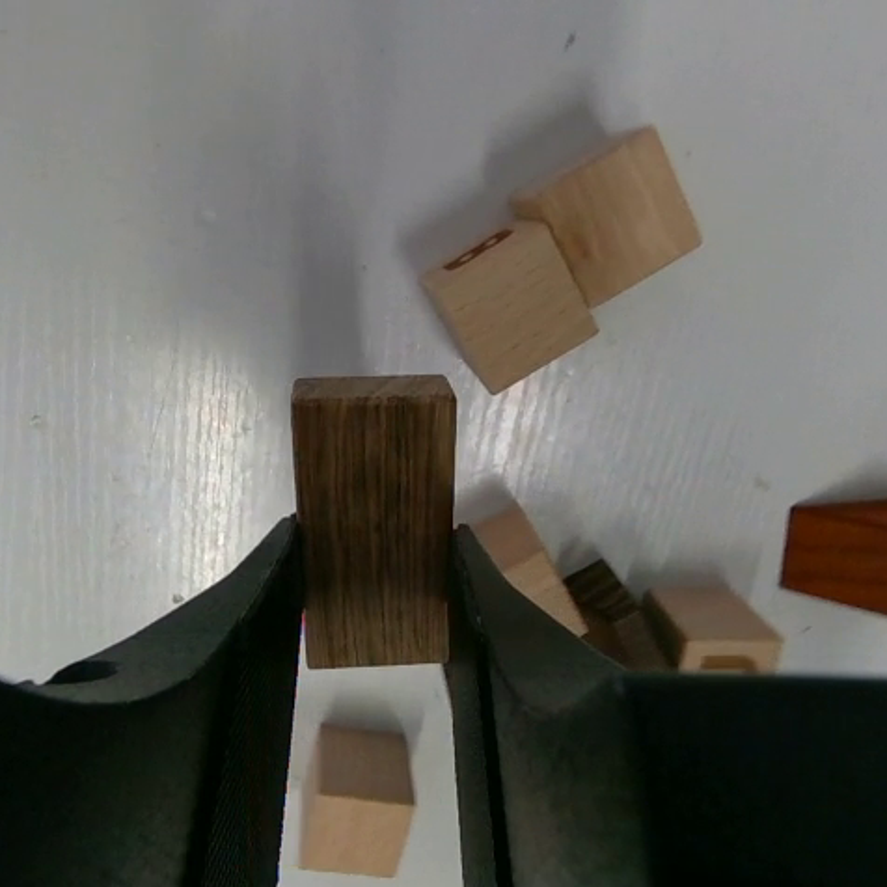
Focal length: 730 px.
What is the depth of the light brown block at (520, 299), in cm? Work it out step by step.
True size ≈ 3.0 cm
Endpoints: (455, 337), (570, 271)
Size in pixels = sqrt((570 - 455)^2 + (337 - 271)^2) = 133 px
Depth = focal length * true size / size in pixels = 730 * 3.0 / 133 = 16.5 cm
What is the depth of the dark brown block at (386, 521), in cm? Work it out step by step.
True size ≈ 2.9 cm
Endpoints: (299, 521), (451, 521)
Size in pixels = 451 - 299 = 152 px
Depth = focal length * true size / size in pixels = 730 * 2.9 / 152 = 13.9 cm
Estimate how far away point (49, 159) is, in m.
0.176
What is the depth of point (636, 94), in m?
0.183
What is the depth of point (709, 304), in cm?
20.3
